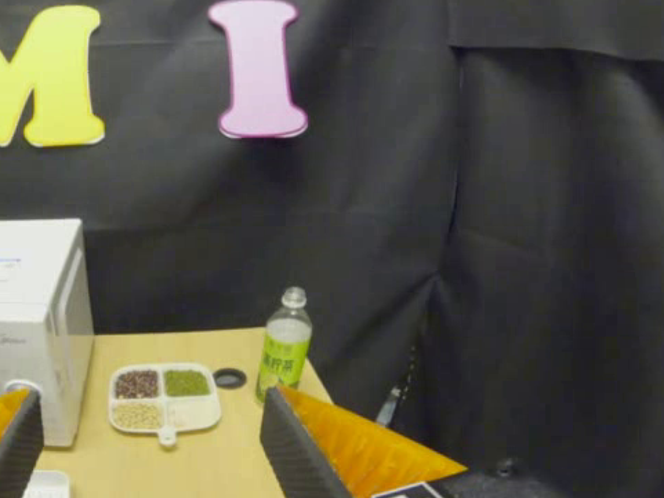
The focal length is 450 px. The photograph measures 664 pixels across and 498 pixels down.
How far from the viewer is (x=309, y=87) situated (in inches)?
31.01

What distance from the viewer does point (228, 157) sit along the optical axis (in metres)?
0.775

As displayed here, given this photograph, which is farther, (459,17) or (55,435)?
(459,17)

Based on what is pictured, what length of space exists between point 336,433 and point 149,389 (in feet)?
1.821

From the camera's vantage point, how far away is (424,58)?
865 mm

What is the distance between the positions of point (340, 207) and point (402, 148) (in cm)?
19.7

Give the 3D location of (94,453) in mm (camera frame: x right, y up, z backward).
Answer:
(-264, -301, -440)

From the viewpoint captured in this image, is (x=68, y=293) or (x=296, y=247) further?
(x=296, y=247)

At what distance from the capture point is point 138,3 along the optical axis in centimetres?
62.3

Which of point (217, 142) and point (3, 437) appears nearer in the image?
point (3, 437)

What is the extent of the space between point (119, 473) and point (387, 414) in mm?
1004

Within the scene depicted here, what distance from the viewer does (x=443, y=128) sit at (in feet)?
3.062

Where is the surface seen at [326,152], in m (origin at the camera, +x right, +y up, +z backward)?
(-0.004, 0.210, -0.853)

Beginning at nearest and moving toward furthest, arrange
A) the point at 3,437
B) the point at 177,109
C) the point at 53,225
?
the point at 3,437 → the point at 53,225 → the point at 177,109

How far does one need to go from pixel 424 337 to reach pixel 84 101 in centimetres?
101.9

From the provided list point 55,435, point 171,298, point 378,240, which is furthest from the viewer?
point 378,240

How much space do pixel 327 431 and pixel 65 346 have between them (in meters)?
0.426

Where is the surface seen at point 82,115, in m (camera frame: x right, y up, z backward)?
(-0.426, 0.276, -0.653)

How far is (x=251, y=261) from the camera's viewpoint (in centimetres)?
87.7

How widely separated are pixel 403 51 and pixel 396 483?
0.921 meters

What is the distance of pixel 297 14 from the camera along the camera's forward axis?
727 mm

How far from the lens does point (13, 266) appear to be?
0.412m

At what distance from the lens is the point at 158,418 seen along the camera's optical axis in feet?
1.721
